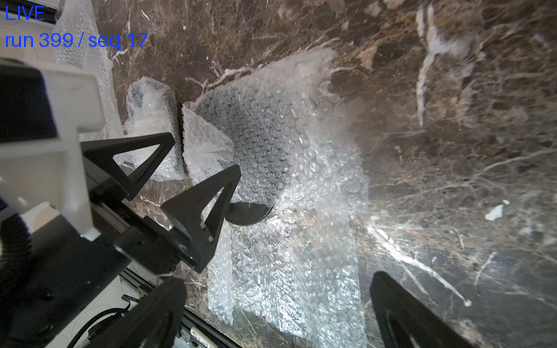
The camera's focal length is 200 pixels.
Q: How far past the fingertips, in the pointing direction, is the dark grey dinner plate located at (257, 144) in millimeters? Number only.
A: 137
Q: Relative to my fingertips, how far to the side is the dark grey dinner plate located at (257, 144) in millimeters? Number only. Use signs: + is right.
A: -24
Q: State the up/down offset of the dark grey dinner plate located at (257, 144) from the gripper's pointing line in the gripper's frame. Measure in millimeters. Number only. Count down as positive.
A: -19
